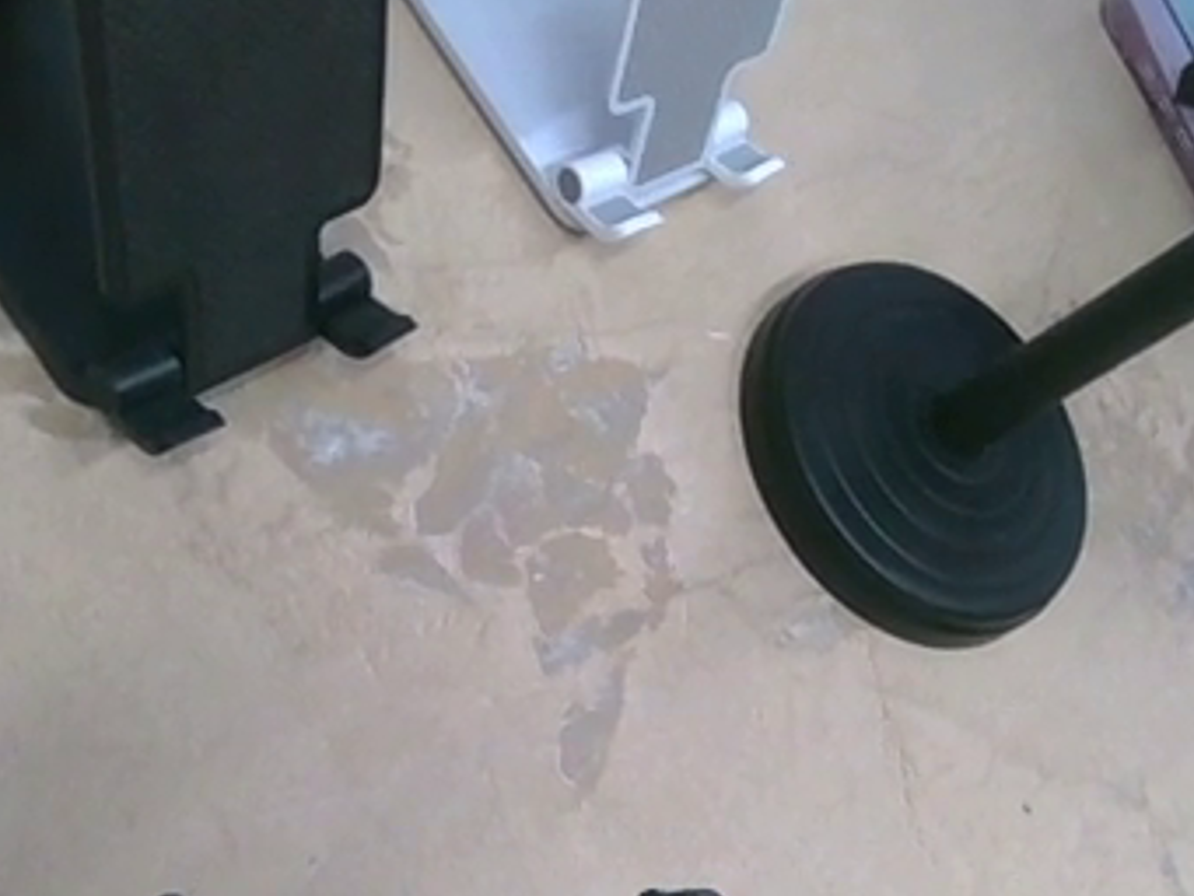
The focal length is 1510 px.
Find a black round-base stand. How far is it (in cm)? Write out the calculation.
Position in the image: (940, 533)
Endpoints: (805, 284), (1020, 624)
Apparent size = √((1020 - 805)² + (624 - 284)²) = 402 px
Physical size ≈ 10.9 cm
Distance from the camera = focal length × physical size / apparent size = 1510 × 10.9 / 402 = 40.9 cm
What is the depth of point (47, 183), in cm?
31.9
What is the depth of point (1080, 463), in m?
0.435
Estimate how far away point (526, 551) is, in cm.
35.7
